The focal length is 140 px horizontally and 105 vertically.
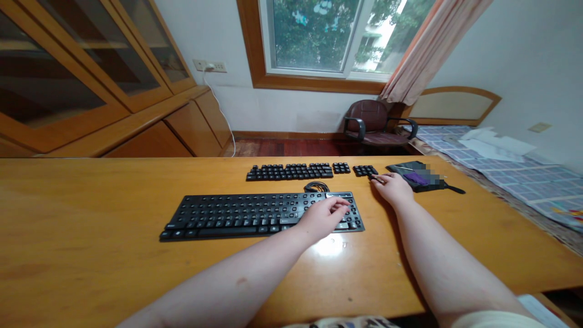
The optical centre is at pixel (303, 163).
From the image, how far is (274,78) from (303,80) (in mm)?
269

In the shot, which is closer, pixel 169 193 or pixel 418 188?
pixel 169 193

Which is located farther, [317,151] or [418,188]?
[317,151]

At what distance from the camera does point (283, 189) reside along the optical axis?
0.410 metres

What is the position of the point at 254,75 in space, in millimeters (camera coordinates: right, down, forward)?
(-437, -1051, 1277)

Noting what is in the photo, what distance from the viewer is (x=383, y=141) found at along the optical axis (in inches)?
49.68

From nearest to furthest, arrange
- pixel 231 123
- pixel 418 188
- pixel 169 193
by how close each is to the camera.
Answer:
1. pixel 169 193
2. pixel 418 188
3. pixel 231 123

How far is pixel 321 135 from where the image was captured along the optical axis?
1885 millimetres

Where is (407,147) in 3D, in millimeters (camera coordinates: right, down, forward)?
(1156, -234, 1582)

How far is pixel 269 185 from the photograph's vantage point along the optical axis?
0.418m

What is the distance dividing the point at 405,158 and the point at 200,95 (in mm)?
1508

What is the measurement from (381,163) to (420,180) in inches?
5.76

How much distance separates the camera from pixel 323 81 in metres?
1.377

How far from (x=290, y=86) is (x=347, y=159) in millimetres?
1332

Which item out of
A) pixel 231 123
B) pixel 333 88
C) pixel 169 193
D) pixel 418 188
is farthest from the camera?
pixel 231 123

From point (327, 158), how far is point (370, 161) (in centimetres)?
17.4

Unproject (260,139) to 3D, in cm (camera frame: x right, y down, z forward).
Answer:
(-55.9, -41.6, 185.2)

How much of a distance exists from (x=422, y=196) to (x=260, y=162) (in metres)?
0.543

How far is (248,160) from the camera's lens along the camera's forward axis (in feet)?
1.664

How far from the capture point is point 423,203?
1.384 feet

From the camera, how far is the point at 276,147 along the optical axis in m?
1.729

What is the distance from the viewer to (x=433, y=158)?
605 millimetres
